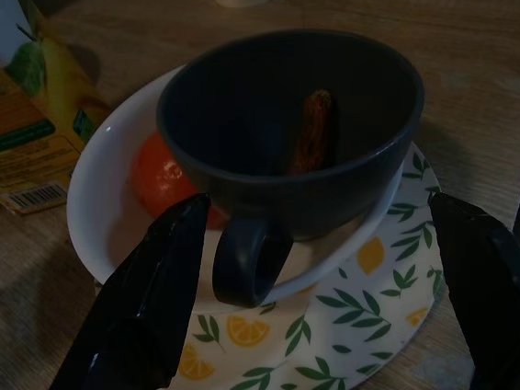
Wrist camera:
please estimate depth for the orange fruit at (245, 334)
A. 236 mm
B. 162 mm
B.
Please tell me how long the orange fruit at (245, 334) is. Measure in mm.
17 mm
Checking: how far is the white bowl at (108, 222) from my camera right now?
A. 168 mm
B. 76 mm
A.
